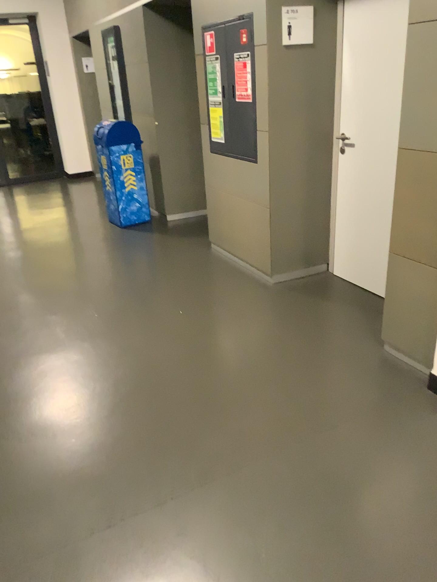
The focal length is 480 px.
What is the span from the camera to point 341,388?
7.73 ft

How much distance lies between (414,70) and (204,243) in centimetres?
277

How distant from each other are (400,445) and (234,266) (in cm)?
221

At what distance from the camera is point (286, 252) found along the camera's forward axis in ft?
11.5

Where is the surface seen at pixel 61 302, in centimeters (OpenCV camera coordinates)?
(-114, 13, 352)

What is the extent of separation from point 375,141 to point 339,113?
416 mm

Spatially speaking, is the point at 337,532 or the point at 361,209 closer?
the point at 337,532

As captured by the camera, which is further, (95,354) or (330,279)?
(330,279)

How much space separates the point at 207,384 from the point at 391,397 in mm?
895

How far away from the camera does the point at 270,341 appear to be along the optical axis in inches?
111

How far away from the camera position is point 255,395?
2.36 m

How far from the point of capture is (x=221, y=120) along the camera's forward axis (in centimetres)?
362

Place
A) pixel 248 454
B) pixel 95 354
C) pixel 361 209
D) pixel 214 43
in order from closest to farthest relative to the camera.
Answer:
pixel 248 454 < pixel 95 354 < pixel 361 209 < pixel 214 43

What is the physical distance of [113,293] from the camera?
11.8 ft

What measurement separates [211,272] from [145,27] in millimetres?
2623

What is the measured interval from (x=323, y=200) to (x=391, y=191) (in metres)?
0.78

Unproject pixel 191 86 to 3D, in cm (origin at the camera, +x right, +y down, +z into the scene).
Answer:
(-27, -206, 500)

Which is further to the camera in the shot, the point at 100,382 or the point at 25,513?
the point at 100,382

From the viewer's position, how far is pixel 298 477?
1858 mm

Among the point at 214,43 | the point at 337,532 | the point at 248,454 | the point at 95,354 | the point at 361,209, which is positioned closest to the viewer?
the point at 337,532

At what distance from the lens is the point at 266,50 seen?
2965 millimetres

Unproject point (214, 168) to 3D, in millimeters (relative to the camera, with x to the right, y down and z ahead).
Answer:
(-29, -950, 3932)

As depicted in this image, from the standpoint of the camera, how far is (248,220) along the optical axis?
364 centimetres
